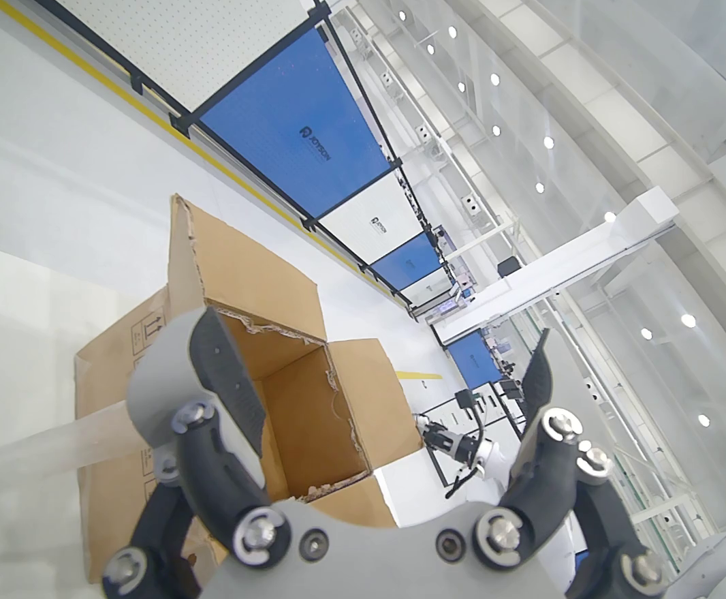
* **distance from camera to the box at column 309, row 392:** 0.56 m
* **distance from camera to the point at column 569, row 140:** 5.47 m
* **distance from camera to the point at column 347, row 137:** 2.61 m
* **distance from camera to the point at column 689, row 22:** 3.46 m
* **distance from camera to the point at column 715, row 309:** 4.32 m
